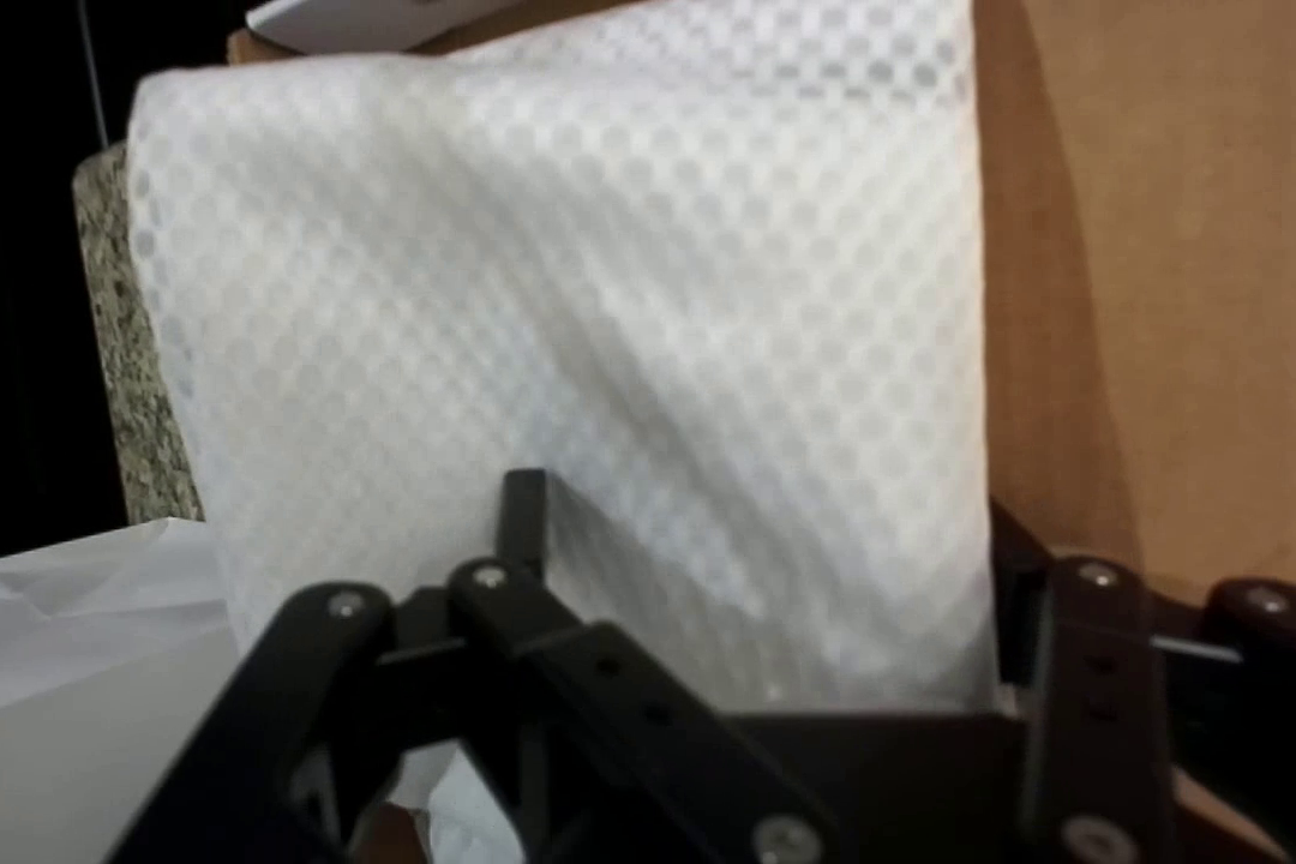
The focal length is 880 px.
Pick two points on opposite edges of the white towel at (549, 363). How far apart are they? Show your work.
Actual size: about 14.0 cm
Endpoints: (163, 375), (981, 350)
Apparent size = sqrt((981 - 163)^2 + (375 - 350)^2) = 818 px
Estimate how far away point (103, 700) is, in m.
0.232
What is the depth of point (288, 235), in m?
0.152
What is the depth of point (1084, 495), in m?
0.159
